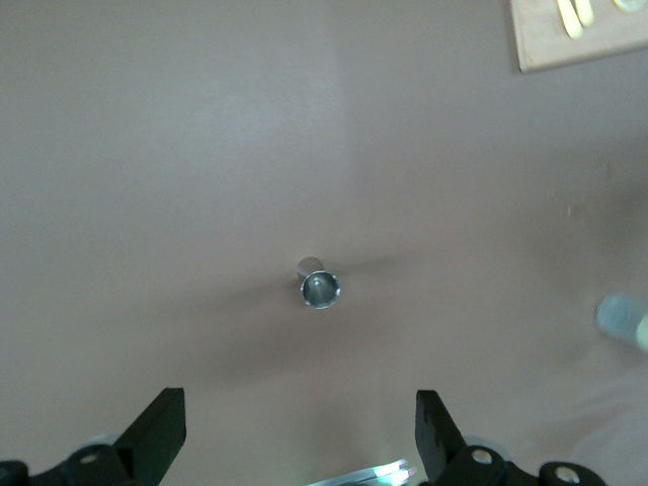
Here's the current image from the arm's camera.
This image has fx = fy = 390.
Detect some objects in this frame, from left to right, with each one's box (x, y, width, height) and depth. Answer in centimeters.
silver metal cup: [298, 257, 43, 52]; 49.2 cm
wooden tray: [511, 0, 137, 72]; 57.6 cm
yellow utensil: [557, 0, 26, 39]; 57.6 cm

